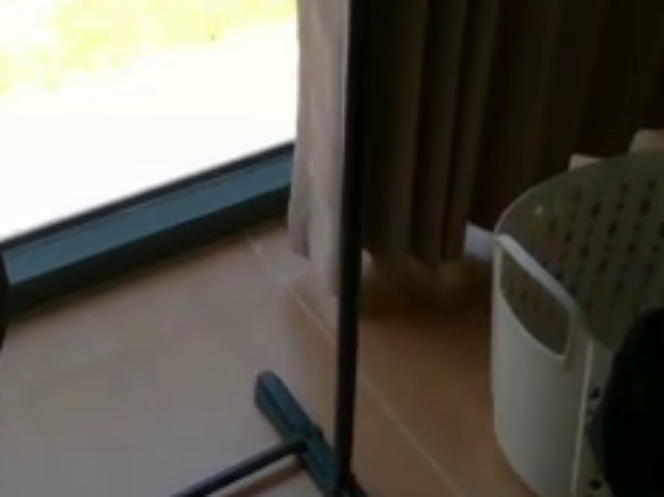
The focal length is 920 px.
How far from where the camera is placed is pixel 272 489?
50.34 inches

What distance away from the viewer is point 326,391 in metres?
1.416

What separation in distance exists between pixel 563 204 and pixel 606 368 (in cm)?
31.4

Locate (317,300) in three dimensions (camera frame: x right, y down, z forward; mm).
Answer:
(-24, 89, 1549)

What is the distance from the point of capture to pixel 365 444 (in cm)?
134.0

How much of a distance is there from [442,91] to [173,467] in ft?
2.177

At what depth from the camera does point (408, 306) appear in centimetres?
156.4

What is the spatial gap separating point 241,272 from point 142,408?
1.101 feet

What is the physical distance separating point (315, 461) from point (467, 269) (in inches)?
19.88

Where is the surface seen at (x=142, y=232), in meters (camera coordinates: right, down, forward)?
(-0.332, -0.026, 1.608)

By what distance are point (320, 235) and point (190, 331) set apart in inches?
10.48

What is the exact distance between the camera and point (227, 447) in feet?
4.371

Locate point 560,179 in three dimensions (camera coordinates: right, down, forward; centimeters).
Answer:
(30.1, -9.0, 123.6)

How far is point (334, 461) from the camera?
48.24 inches

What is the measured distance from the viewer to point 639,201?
4.216ft

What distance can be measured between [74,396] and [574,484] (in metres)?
0.746

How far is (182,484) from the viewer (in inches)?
50.56

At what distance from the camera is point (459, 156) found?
4.755ft
